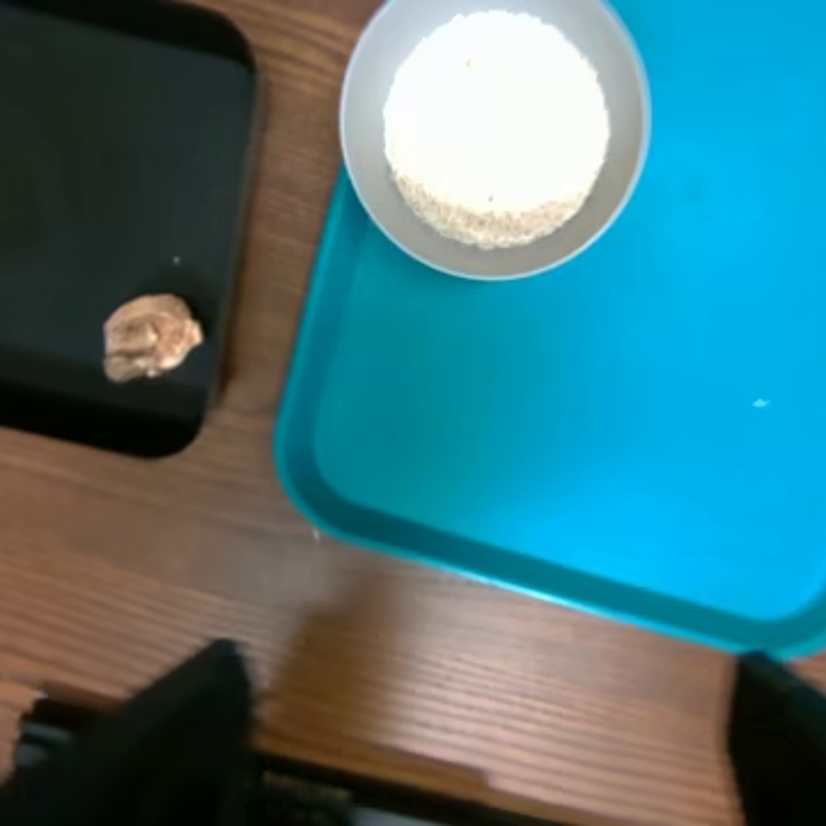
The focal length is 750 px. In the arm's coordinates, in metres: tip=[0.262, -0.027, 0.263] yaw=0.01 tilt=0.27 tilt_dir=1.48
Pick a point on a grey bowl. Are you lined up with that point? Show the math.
Grey bowl: at (597, 44)
Spot straight below the gripper: (474, 379)
Gap right in the image ~ 0.048 m
Gap up in the image ~ 0.142 m
Image right, in the arm's axes = (cos(yaw), sin(yaw)) = (cos(0.01), sin(0.01)) = (1.000, 0.010)
Image up, in the arm's axes = (-sin(yaw), cos(yaw)) = (-0.010, 1.000)
Move = gap right * image right + gap up * image up = 0.048 * (1.000, 0.010) + 0.142 * (-0.010, 1.000) = (0.047, 0.142) m
Target = tip + move = (0.262, -0.027) + (0.047, 0.142) = (0.309, 0.115) m
Distance to move = sqrt(0.047**2 + 0.142**2) = 0.150 m
Lined up (within 0.02 m)? 0.150 >= 0.02, so no
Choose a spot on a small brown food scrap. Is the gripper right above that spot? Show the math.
Small brown food scrap: at (154, 331)
Spot straight below the gripper: (474, 379)
Gap right in the image ~ -0.145 m
Gap up in the image ~ 0.023 m
Image right, in the arm's axes = (cos(yaw), sin(yaw)) = (cos(0.01), sin(0.01)) = (1.000, 0.010)
Image up, in the arm's axes = (-sin(yaw), cos(yaw)) = (-0.010, 1.000)
Move = gap right * image right + gap up * image up = -0.145 * (1.000, 0.010) + 0.023 * (-0.010, 1.000) = (-0.145, 0.022) m
Target = tip + move = (0.262, -0.027) + (-0.145, 0.022) = (0.117, -0.005) m
Distance to move = sqrt((-0.145)**2 + 0.022**2) = 0.147 m
Lined up (within 0.02 m)? 0.147 >= 0.02, so no
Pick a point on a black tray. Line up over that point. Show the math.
Black tray: at (8, 141)
Spot straight below the gripper: (474, 379)
Gap right in the image ~ -0.211 m
Gap up in the image ~ 0.107 m
Image right, in the arm's axes = (cos(yaw), sin(yaw)) = (cos(0.01), sin(0.01)) = (1.000, 0.010)
Image up, in the arm's axes = (-sin(yaw), cos(yaw)) = (-0.010, 1.000)
Move = gap right * image right + gap up * image up = -0.211 * (1.000, 0.010) + 0.107 * (-0.010, 1.000) = (-0.212, 0.105) m
Target = tip + move = (0.262, -0.027) + (-0.212, 0.105) = (0.050, 0.078) m
Distance to move = sqrt((-0.212)**2 + 0.105**2) = 0.237 m
Lined up before moving (within 0.02 m)? 0.237 >= 0.02, so no
